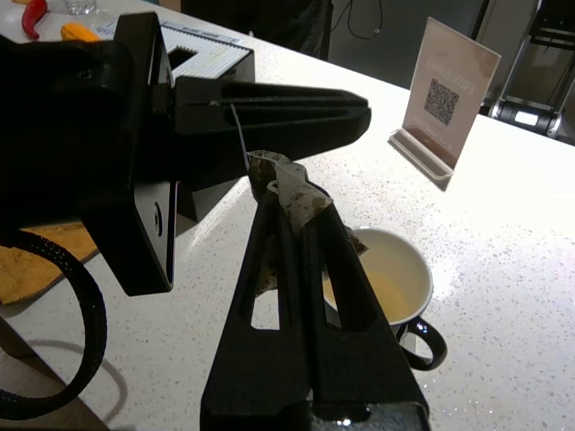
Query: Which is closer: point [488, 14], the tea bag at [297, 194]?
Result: The closer one is the tea bag at [297, 194].
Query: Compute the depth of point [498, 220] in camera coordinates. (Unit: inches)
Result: Maybe 19.5 in.
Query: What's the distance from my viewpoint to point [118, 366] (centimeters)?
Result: 37.3 cm or so.
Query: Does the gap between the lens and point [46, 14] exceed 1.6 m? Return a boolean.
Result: false
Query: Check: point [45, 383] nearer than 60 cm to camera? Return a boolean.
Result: false
